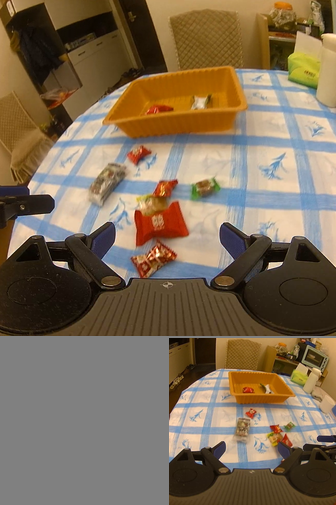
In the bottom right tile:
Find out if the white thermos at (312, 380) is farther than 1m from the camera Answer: no
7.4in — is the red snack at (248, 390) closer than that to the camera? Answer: no
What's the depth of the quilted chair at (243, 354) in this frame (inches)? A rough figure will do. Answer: That's 39in.
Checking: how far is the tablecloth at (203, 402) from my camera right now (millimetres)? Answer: Maybe 360mm.
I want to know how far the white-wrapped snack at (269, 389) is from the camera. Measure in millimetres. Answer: Depth: 450mm.
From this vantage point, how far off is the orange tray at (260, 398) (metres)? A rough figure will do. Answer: The camera is 0.37m from the orange tray at (260, 398).
